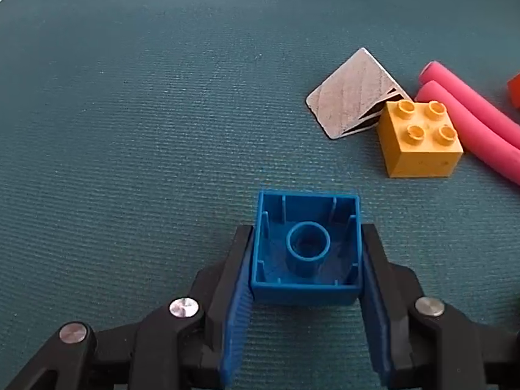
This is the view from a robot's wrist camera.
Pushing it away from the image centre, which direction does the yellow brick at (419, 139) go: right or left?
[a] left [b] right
b
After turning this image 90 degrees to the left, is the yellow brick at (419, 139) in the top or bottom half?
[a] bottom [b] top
b
